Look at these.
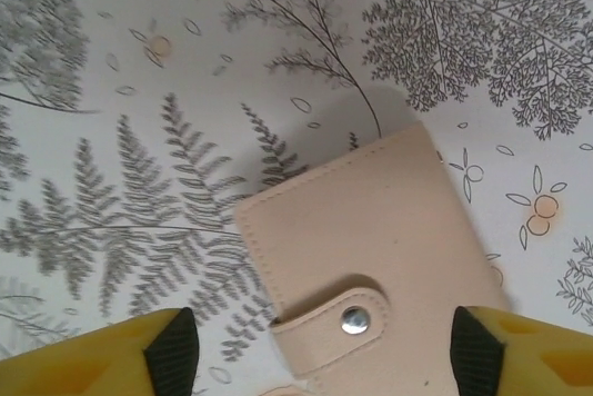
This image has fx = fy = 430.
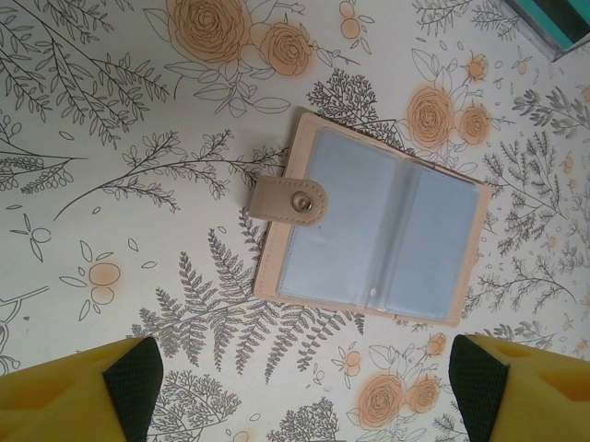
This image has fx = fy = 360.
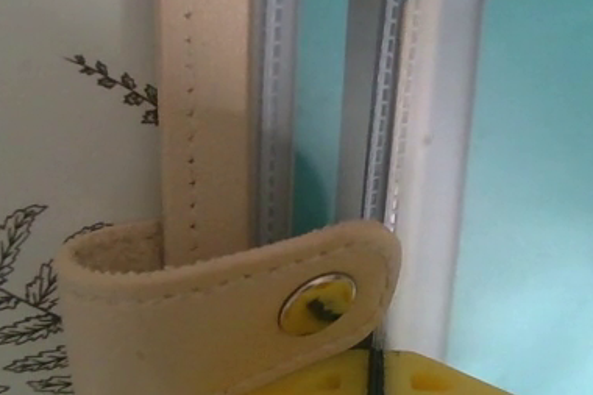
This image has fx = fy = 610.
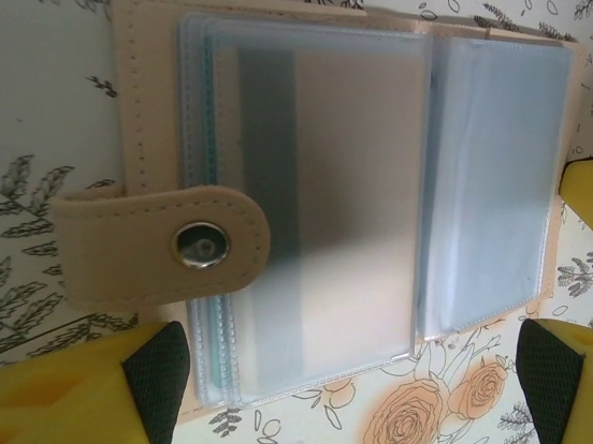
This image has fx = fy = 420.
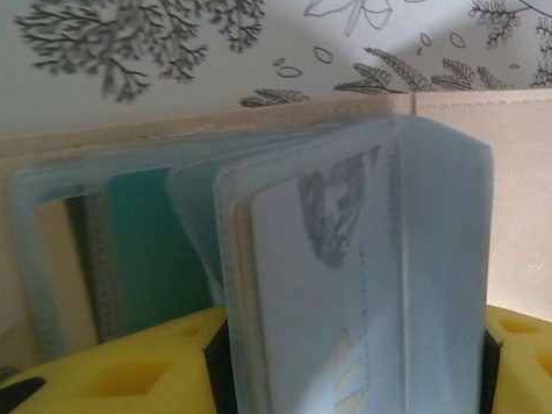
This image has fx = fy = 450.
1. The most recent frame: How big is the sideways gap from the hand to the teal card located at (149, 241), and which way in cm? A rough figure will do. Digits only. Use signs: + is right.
-4
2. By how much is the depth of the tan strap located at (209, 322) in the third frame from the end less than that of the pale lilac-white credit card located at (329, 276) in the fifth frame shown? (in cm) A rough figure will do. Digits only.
2
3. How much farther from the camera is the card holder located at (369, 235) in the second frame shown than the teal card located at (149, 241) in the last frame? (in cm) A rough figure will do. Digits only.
13
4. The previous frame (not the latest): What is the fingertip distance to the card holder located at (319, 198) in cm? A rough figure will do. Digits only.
4
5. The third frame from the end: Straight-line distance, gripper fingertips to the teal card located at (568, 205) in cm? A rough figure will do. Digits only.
4
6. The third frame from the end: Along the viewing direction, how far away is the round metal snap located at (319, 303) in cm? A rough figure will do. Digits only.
8
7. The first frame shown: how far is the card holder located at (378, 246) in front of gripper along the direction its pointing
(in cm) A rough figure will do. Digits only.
5
